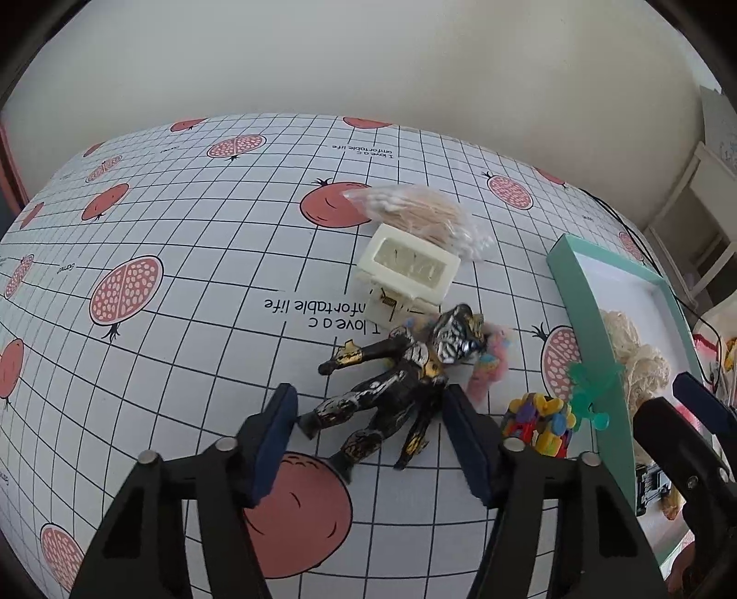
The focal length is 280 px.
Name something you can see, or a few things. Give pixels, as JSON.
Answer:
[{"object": "pastel fluffy band", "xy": [488, 364]}]

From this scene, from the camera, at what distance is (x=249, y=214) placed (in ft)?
0.643

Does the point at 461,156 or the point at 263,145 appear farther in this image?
the point at 461,156

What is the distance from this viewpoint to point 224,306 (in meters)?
0.151

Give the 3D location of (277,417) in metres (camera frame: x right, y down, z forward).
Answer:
(-0.030, 0.034, 0.087)

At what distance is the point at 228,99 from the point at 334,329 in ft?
1.554

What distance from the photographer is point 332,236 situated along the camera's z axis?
0.628 ft

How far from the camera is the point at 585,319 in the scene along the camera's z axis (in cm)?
16.2

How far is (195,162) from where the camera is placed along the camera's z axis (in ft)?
0.780

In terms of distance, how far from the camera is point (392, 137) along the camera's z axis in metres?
0.302

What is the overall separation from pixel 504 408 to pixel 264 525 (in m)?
0.137

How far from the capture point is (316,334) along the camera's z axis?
0.493 feet

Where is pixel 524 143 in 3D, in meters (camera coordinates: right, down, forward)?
(0.265, -0.292, 0.355)

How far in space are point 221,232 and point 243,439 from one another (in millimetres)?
163

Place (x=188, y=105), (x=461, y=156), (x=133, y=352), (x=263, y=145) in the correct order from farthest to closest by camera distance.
(x=188, y=105) > (x=461, y=156) > (x=263, y=145) > (x=133, y=352)

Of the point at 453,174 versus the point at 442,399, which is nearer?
the point at 442,399

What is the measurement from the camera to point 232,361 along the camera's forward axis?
0.135 m

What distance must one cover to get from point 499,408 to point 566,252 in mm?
144
